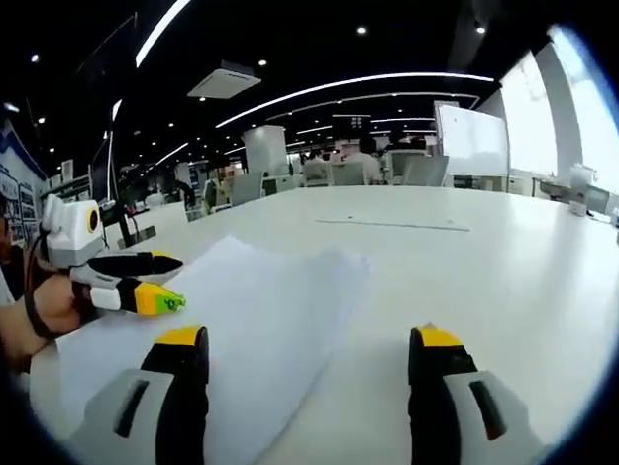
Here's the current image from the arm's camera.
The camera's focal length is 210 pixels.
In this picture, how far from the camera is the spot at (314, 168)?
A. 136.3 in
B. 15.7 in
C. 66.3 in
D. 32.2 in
A
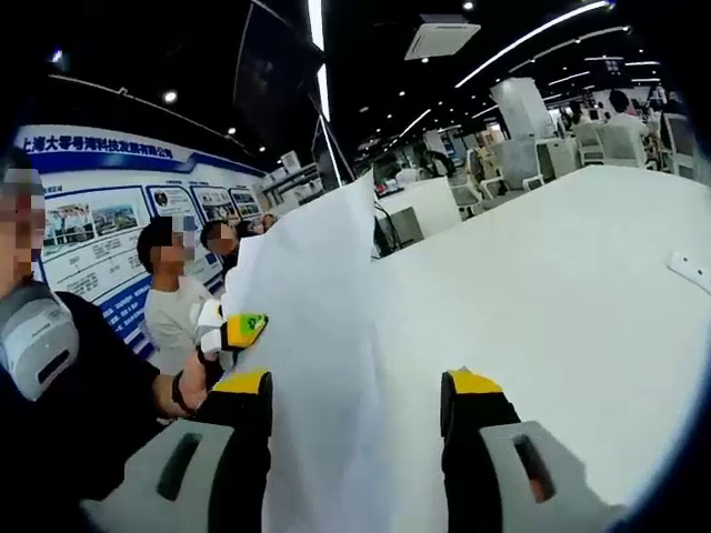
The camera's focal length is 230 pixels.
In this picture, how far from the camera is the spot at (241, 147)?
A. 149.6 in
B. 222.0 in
A
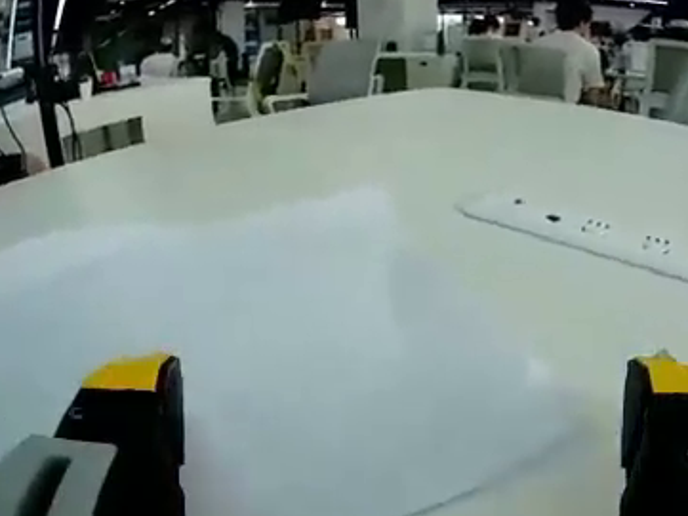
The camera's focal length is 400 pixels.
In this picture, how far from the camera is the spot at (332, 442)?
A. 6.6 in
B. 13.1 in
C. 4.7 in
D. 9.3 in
C
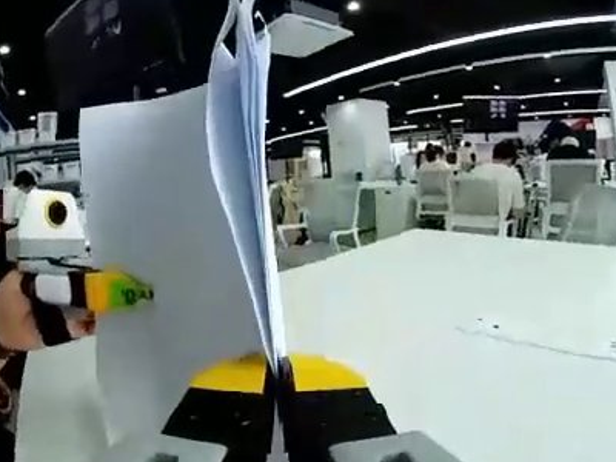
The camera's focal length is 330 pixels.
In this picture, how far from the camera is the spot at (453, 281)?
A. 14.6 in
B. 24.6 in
B
